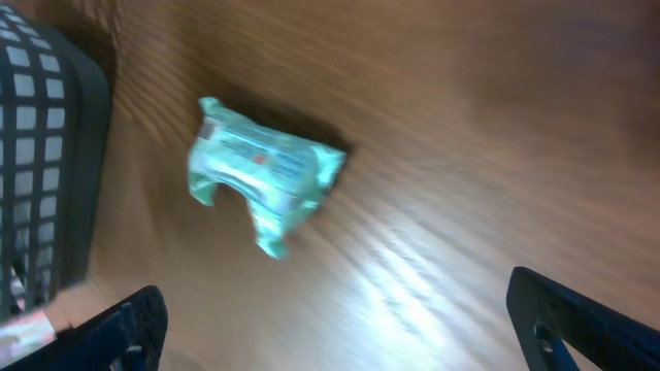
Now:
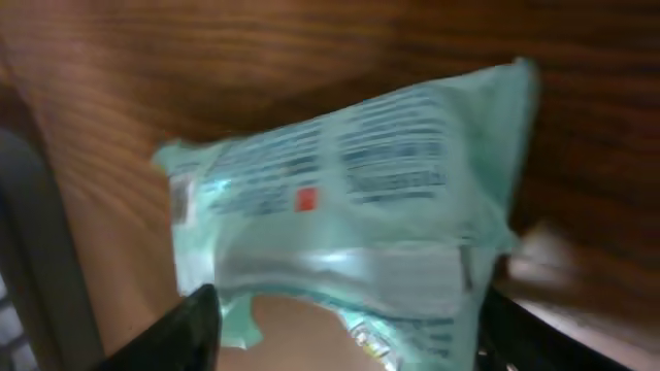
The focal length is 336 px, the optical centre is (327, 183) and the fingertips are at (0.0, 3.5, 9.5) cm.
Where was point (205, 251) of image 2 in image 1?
[210, 157]
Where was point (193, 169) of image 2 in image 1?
[221, 120]
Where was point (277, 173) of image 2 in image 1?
[254, 145]
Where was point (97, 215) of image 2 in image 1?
[134, 131]
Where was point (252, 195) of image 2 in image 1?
[241, 147]
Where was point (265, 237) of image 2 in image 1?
[237, 164]
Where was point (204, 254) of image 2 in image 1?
[209, 158]
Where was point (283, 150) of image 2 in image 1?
[260, 138]
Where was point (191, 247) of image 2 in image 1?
[205, 152]
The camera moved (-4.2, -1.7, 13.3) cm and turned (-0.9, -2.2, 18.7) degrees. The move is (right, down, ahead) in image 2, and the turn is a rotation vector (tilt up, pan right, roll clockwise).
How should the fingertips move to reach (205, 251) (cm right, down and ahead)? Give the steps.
Same point in image 1: (210, 157)
Lens distortion: small
Corrected for the turn = (210, 157) rotated by (0.9, 2.2, -18.7) degrees = (221, 189)
Shift in y = 189 - 251 = -62 px
Pixels from centre = 189 - 183 = 6 px
Depth = (focal length * move down - pixels from centre * move ahead) / shift = (336 * (-1.7) - 6 * 13.3) / (-62) = (-571.2 - 79.8) / (-62) = -651 / (-62) = 10.5 cm
Right of the camera = (x - centre x) * depth / focal length = (205 - 327) * 10.5 / 336 = -3.8 cm
Down from the camera = (y - centre y) * depth / focal length = (251 - 183) * 10.5 / 336 = 2.1 cm
Offset = (right, down, depth) - fingertips = (-3.8, 2.1, 10.5) - (0.0, 3.5, 9.5) = (-3.8, -1.4, 1.0) cm
Is that point where the fingertips would close? maybe
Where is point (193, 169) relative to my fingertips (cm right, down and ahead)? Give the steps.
Same point in image 1: (221, 120)
Lens distortion: small, but the shift is too small to rely on once the turn is undone
Depth by eye ≈ 11.0 cm
Right of the camera = (x - centre x) * depth / focal length = (193 - 327) * 11.0 / 336 = -4.4 cm
Down from the camera = (y - centre y) * depth / focal length = (169 - 183) * 11.0 / 336 = -0.5 cm
Offset = (right, down, depth) - fingertips = (-4.4, -0.5, 11.0) - (0.0, 3.5, 9.5) = (-4.4, -4.0, 1.5) cm
Is that point where the fingertips would close? no
